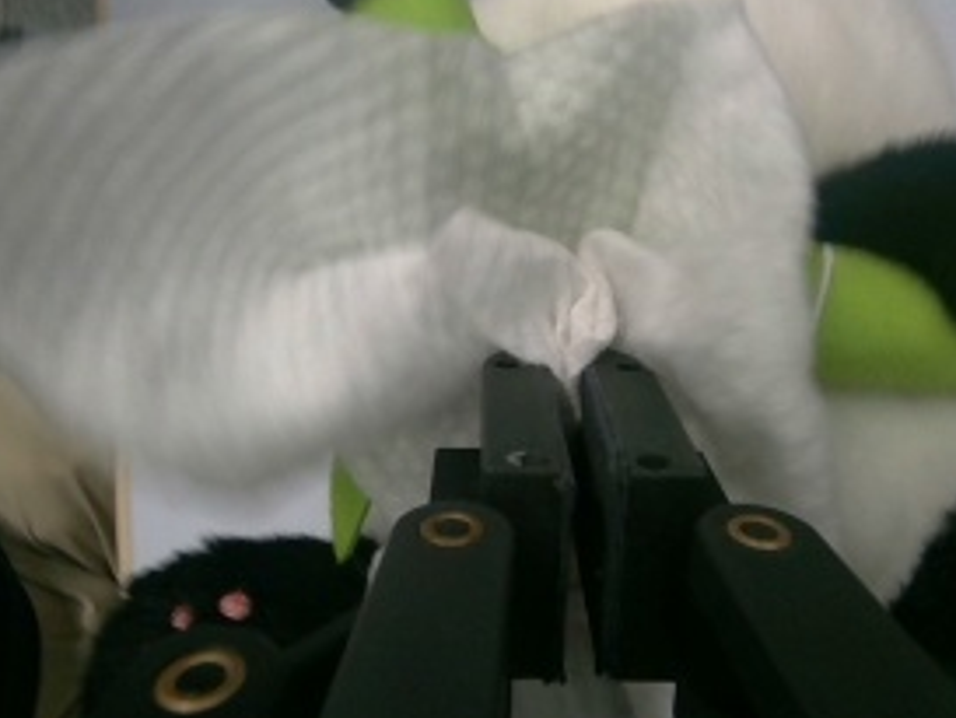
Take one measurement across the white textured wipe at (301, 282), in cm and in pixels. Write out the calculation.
Actual span ≈ 6.9 cm
Endpoints: (292, 16), (308, 464)
Span in the image = √((308 − 292)² + (464 − 16)²) = 448 px
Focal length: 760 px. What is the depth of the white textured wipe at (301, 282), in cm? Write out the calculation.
Depth = focal length × actual span ÷ span in the image = 760 × 6.9 ÷ 448 = 11.7 cm
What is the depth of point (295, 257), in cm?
12.2
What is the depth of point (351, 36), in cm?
12.0
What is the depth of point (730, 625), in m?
0.06
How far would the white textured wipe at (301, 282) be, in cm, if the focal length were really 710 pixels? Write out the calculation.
Depth = focal length × actual span ÷ span in the image = 710 × 6.9 ÷ 448 = 10.9 cm
